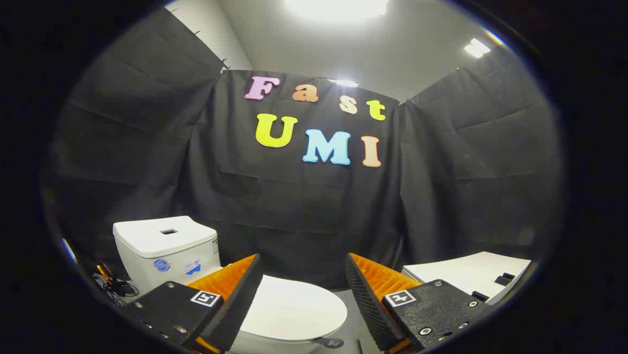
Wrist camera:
Q: Which is closer: the spot at pixel column 438, row 227, the spot at pixel column 431, row 155?
A: the spot at pixel column 438, row 227
Q: Looking at this photo, would you say the spot at pixel column 376, row 60 is nearer to the camera than the spot at pixel column 438, row 201?
A: no
Q: How far from the camera would you say the spot at pixel column 283, row 273 is? Measure in cm.
A: 106.2 centimetres
Q: Please report the distance between the lens and the spot at pixel column 361, row 248. Measure in cm.
A: 121.2 centimetres
Q: Depth to the spot at pixel column 315, row 104, please. Measure in cm.
A: 155.3 centimetres
